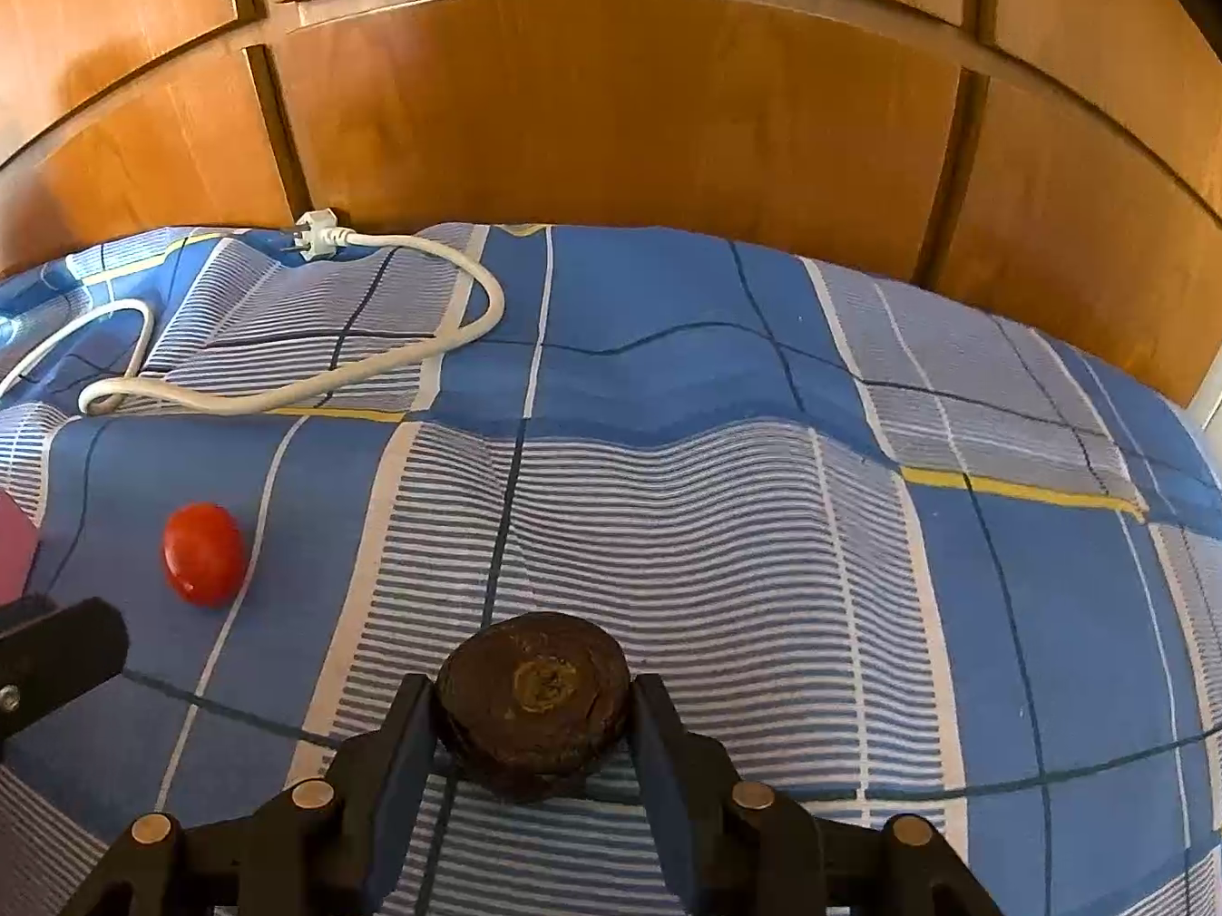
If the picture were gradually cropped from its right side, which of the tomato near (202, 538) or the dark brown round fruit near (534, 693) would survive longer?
the tomato
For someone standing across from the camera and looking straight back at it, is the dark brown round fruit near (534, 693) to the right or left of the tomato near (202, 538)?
left
